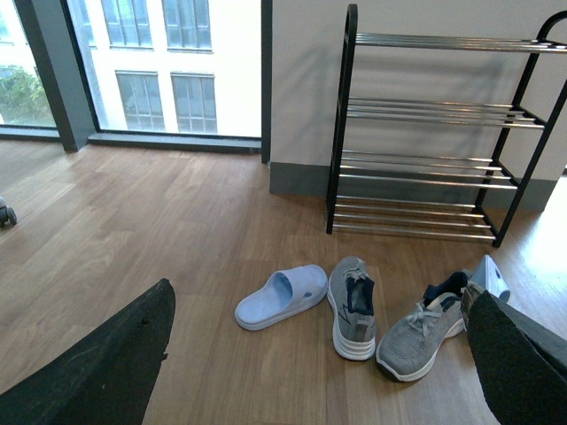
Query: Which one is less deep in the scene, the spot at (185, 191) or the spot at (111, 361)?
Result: the spot at (111, 361)
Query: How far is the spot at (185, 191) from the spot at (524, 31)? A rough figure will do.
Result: around 1051 millimetres
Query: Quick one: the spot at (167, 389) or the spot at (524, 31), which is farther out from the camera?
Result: the spot at (524, 31)
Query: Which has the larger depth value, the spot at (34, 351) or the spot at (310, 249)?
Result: the spot at (310, 249)
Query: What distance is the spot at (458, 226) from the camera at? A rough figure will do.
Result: around 1080 millimetres
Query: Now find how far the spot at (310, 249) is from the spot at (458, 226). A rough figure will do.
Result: around 490 millimetres
